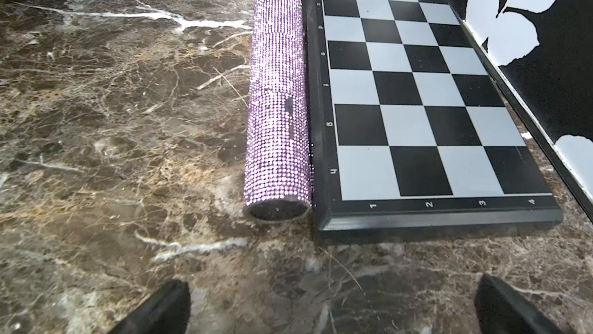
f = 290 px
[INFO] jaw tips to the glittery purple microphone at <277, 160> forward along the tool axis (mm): 69
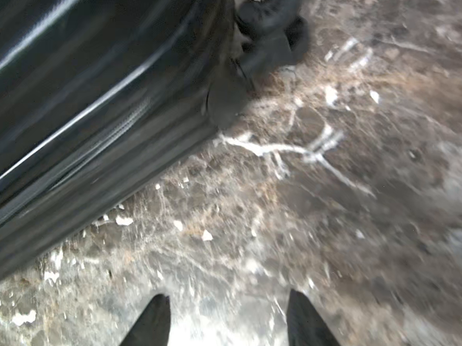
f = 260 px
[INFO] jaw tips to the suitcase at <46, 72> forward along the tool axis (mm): 48
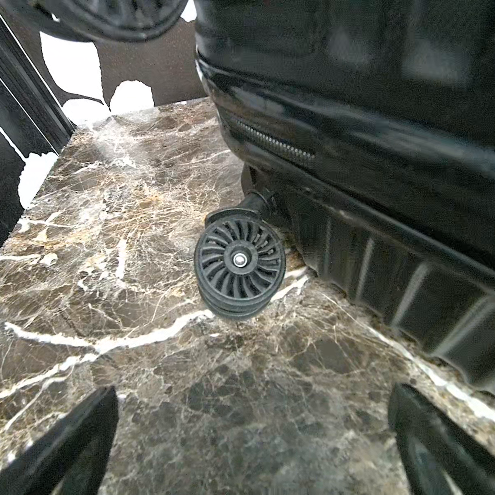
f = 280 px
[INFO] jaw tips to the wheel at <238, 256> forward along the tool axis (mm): 77
